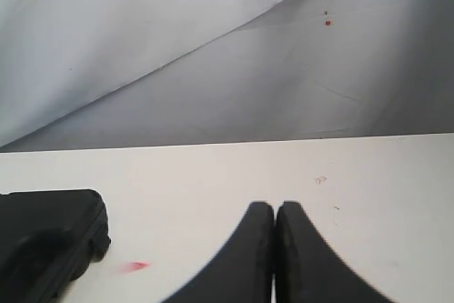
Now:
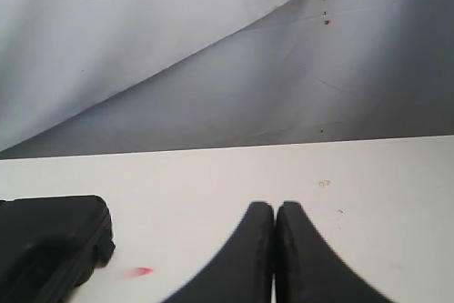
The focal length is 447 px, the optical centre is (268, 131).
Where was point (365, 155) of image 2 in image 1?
[362, 152]
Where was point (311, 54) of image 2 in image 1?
[309, 51]
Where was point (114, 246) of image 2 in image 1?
[109, 240]
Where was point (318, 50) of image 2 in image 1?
[317, 47]
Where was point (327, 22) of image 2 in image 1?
[328, 22]
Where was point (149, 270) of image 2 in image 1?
[145, 265]
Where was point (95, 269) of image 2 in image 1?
[91, 263]
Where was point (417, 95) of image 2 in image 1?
[414, 93]
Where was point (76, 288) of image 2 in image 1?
[72, 282]
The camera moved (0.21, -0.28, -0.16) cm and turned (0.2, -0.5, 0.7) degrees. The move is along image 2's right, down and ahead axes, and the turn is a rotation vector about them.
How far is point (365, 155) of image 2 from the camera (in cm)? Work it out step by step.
In image 1: (362, 152)
Lens distortion: small
Corrected for the turn = (362, 152) rotated by (-0.2, 0.5, -0.7) degrees = (366, 152)
Shift in y = 152 - 155 = -3 px, too small to triangulate
Depth by eye ≈ 65.3 cm
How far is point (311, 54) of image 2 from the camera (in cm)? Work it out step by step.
In image 1: (309, 51)
Lens distortion: small
Corrected for the turn = (309, 51) rotated by (-0.2, 0.5, -0.7) degrees = (312, 52)
Shift in y = 52 - 54 = -2 px, too small to triangulate
Depth by eye ≈ 89.7 cm
